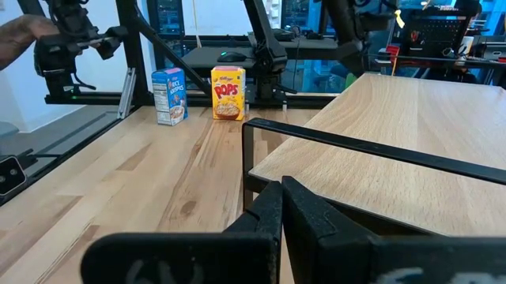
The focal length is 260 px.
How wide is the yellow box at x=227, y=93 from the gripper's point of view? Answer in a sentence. The estimated width of the yellow box at x=227, y=93 is 3.1 inches.
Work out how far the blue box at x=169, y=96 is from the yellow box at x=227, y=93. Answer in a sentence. As the crow flies, the blue box at x=169, y=96 to the yellow box at x=227, y=93 is 5.3 inches.
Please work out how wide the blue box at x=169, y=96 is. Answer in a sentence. The breadth of the blue box at x=169, y=96 is about 3.1 inches.
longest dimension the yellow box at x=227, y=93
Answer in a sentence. The span of the yellow box at x=227, y=93 along its longest direction is 5.0 inches.
